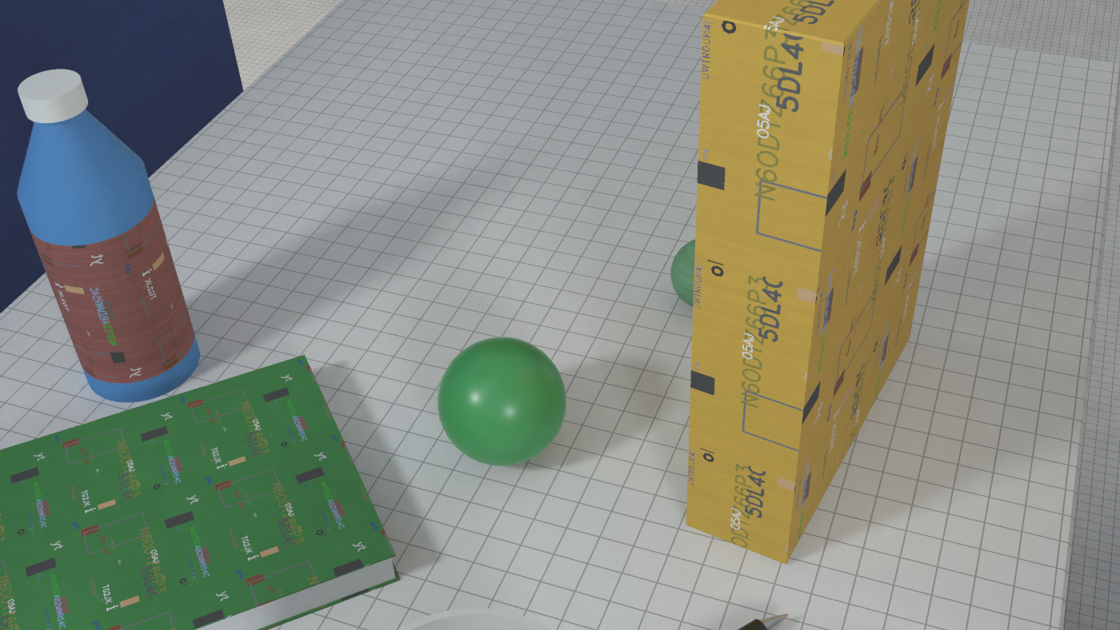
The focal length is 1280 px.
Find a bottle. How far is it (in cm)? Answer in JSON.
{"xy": [102, 246], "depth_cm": 65.7}
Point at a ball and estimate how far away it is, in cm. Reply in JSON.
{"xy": [502, 401], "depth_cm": 63.0}
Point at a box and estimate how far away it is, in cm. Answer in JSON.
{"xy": [806, 242], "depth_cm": 49.6}
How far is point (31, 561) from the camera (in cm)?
61.3
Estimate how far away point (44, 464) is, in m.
0.663
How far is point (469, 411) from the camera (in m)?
0.634
